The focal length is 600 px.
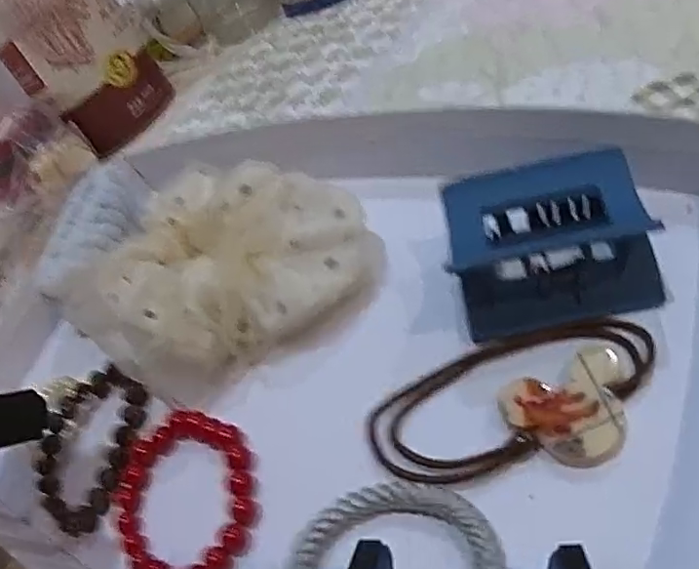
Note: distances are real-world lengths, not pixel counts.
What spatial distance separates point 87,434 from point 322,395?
11.9cm

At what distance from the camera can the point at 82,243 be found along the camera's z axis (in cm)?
27.4

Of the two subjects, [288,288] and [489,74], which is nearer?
[288,288]

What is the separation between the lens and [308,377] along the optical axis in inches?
7.99

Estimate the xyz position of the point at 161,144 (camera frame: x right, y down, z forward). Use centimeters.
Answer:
(-11.0, -8.4, 33.1)

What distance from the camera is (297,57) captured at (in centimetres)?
42.5

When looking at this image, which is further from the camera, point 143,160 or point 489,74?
point 143,160

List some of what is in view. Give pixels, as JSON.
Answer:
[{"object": "grey rope ring", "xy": [393, 550]}, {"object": "red bead bracelet", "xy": [188, 507]}]

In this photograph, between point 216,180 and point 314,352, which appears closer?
point 314,352

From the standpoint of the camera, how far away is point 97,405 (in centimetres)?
24.7

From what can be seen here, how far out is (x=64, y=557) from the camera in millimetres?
194

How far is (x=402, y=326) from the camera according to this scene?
20.1 cm

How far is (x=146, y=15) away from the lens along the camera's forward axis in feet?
1.777

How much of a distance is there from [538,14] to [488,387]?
271 millimetres

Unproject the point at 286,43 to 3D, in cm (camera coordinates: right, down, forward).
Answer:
(-5.7, -19.7, 46.0)

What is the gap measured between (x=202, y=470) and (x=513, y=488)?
108 mm

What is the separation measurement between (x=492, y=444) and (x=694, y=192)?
121 millimetres

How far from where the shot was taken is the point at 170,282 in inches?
8.57
